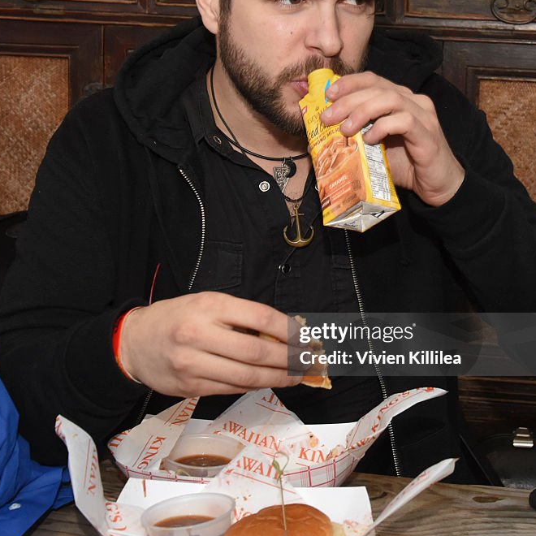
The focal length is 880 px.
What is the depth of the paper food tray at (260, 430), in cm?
91.8
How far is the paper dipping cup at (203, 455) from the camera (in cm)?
90.6
